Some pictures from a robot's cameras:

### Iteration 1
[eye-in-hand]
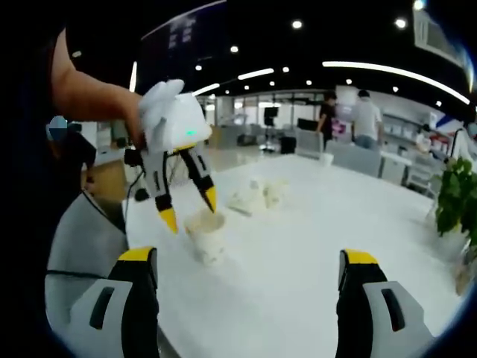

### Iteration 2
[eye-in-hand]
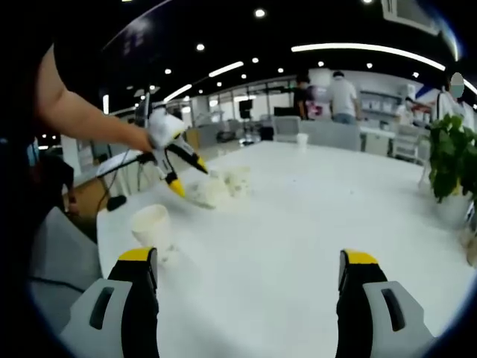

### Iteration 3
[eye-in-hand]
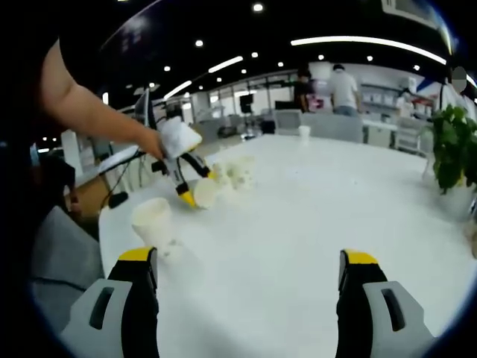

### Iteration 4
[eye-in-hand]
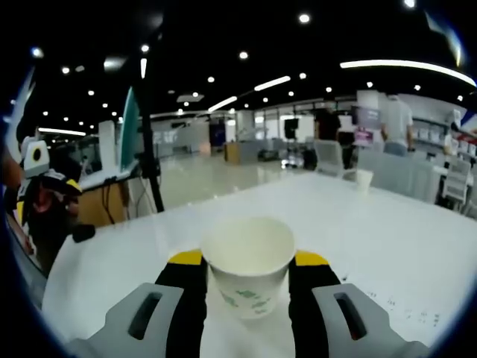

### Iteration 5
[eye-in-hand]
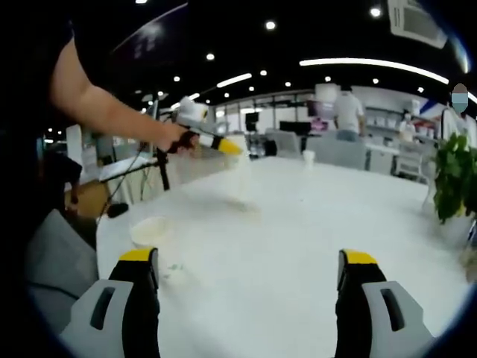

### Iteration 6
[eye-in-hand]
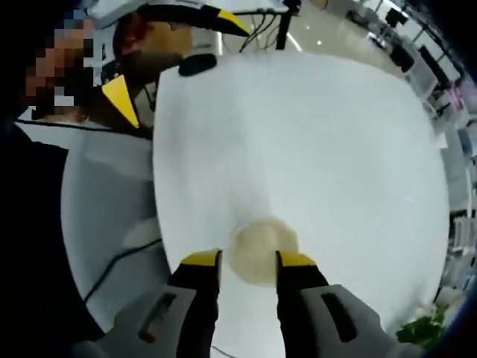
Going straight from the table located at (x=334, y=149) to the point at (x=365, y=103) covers 0.220 m.
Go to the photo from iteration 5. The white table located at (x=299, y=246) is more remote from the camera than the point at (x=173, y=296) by 0.116 m.
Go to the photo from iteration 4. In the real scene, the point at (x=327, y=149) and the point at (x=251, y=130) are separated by 4.111 m, point to point.
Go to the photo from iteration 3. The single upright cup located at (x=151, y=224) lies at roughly 0.189 m from the camera.
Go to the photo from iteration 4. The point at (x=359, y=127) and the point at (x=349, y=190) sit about 2.233 m from each other.
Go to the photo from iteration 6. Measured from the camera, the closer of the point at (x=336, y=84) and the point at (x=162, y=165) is the point at (x=162, y=165).
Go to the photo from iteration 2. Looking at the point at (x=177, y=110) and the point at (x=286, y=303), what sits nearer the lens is the point at (x=286, y=303).
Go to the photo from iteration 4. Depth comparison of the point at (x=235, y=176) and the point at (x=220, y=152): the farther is the point at (x=220, y=152).
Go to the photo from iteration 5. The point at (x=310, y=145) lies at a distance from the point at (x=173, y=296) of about 1.146 m.
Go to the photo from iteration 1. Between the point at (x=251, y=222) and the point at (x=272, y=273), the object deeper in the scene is the point at (x=251, y=222).
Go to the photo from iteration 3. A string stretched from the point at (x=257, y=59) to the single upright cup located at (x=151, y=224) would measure 5.736 m.
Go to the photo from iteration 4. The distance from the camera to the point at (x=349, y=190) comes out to 0.571 m.
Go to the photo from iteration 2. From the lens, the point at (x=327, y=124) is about 0.925 m away.
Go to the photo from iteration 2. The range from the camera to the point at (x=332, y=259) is 0.217 m.
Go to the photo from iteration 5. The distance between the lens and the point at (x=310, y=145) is 1.063 m.
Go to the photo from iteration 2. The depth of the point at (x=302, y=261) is 0.230 m.
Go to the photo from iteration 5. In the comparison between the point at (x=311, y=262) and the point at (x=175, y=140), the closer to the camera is the point at (x=311, y=262).
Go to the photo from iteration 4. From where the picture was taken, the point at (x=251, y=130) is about 5.503 m away.
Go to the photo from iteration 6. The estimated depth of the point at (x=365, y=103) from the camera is 0.308 m.
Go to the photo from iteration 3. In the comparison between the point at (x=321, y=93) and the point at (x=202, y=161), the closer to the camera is the point at (x=202, y=161).
